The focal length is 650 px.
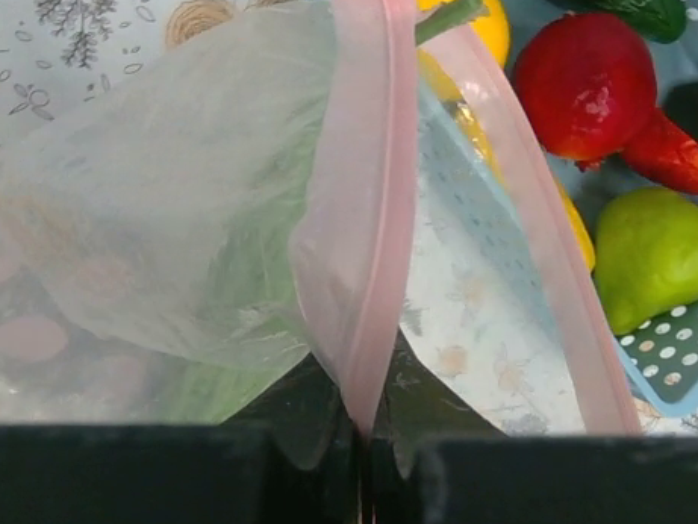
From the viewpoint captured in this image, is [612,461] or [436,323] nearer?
[612,461]

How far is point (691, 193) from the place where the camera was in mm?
372

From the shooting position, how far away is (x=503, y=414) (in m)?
0.388

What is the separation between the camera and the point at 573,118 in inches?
12.91

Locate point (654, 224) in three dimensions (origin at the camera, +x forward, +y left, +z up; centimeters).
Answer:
(33.8, -16.2, 2.0)

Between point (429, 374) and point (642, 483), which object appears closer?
point (642, 483)

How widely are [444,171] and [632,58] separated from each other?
0.368ft

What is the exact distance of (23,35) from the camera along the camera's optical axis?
30.6 centimetres

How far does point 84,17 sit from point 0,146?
0.073 metres

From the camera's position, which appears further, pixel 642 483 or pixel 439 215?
pixel 439 215

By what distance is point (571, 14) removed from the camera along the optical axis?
333mm

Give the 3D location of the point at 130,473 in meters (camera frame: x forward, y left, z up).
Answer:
(0.033, 0.011, -0.011)

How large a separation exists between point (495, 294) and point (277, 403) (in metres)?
0.306

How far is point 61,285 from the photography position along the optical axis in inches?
12.29

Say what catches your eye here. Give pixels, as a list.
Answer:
- clear bag [108,217]
- pink zipper [365,233]

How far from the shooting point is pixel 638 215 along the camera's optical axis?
0.345m

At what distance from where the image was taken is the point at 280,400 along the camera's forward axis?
0.300 feet
